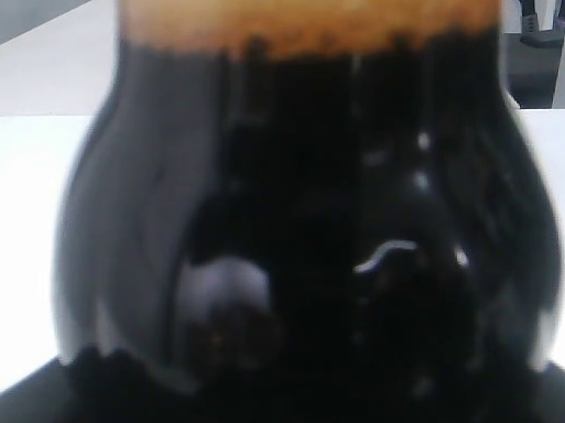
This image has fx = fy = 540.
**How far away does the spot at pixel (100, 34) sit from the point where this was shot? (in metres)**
0.859 m

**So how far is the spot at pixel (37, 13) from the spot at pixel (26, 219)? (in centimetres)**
130.0 cm

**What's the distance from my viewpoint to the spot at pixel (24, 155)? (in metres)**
0.482 m

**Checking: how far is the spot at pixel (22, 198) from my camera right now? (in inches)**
16.4 in

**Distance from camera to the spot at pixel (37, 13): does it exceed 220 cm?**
no

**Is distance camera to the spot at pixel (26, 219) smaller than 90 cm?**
yes

